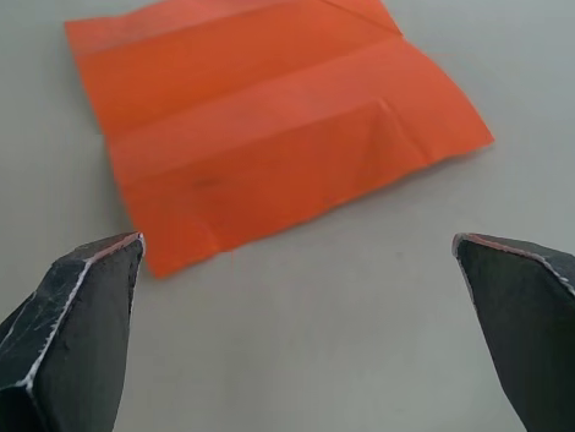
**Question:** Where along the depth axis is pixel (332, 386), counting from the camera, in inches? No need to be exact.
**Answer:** 6 in

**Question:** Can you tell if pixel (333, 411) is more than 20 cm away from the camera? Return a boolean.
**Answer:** false

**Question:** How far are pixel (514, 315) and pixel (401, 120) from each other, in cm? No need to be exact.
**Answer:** 14 cm

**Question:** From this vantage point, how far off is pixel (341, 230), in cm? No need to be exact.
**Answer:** 19 cm

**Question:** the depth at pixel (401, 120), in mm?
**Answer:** 211 mm

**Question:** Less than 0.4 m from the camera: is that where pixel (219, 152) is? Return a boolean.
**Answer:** true

